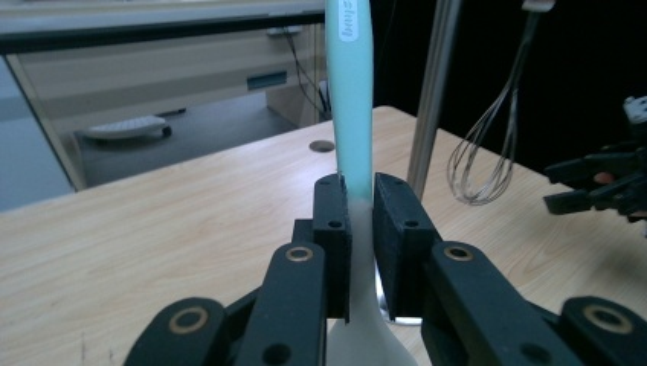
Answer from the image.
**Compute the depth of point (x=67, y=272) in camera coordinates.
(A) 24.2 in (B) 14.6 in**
(B) 14.6 in

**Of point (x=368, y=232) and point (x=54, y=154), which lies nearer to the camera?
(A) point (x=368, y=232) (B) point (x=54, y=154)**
(A) point (x=368, y=232)

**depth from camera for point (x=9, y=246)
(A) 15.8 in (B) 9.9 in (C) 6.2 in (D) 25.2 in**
(A) 15.8 in

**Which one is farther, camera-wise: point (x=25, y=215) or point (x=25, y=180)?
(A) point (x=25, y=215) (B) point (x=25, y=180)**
(B) point (x=25, y=180)

